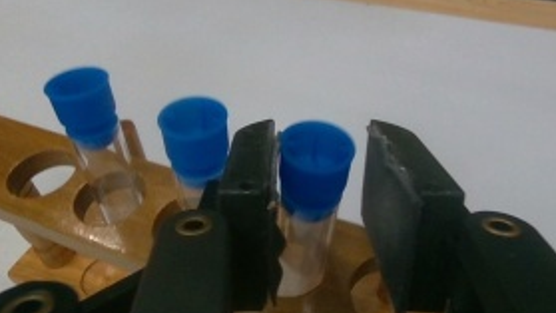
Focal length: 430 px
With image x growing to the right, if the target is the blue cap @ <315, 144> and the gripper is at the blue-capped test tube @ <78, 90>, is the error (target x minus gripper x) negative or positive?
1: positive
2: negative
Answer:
1
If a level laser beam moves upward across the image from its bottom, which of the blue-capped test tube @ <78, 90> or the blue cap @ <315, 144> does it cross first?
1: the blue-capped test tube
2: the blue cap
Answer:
2
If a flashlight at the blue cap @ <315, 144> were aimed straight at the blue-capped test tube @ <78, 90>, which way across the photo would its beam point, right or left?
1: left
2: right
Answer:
1
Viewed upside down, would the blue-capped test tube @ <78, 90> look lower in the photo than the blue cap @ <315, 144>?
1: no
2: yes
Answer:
2
